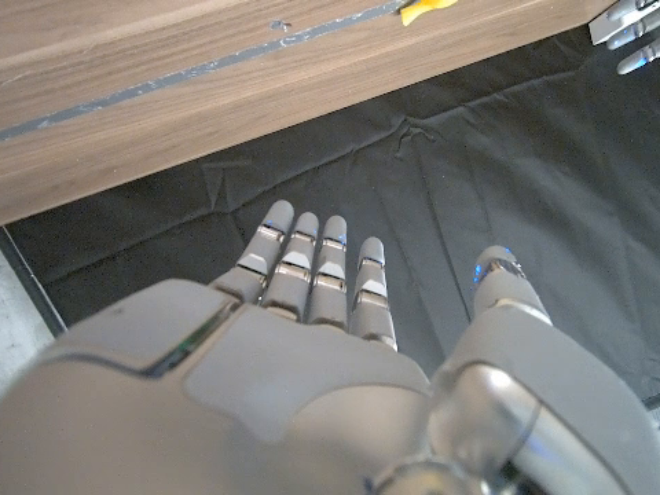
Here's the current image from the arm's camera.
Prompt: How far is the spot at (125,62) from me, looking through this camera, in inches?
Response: Roughly 11.9 inches.

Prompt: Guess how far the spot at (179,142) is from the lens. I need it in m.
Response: Roughly 0.511 metres.

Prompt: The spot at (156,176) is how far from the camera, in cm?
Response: Roughly 62.5 centimetres.

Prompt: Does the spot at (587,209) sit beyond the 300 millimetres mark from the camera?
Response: Yes.

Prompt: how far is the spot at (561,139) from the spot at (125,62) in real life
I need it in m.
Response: Roughly 0.765 metres.

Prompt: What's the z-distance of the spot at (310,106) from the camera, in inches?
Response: Roughly 21.8 inches.

